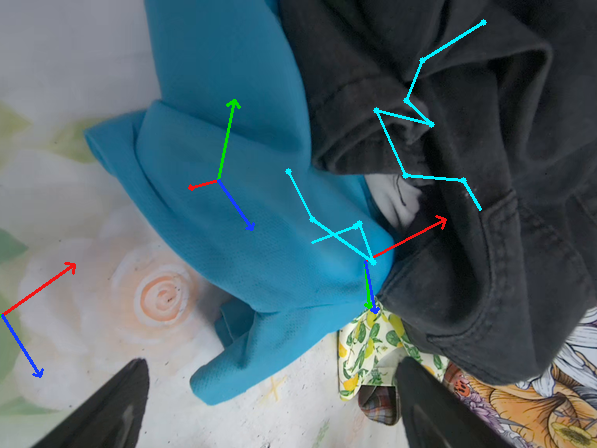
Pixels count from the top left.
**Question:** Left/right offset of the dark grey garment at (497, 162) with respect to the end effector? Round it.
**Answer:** Right by 12 centimeters.

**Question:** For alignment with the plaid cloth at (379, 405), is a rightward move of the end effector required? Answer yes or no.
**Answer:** Yes.

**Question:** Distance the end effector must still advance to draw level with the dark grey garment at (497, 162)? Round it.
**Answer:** 7 centimeters.

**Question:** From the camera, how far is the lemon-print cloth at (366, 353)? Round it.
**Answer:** 31 centimeters.

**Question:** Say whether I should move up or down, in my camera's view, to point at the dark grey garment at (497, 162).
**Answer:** Up.

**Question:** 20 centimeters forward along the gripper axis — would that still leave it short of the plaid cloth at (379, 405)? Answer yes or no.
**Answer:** No.

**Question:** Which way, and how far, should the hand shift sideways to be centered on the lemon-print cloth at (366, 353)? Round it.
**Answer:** Right by 11 centimeters.

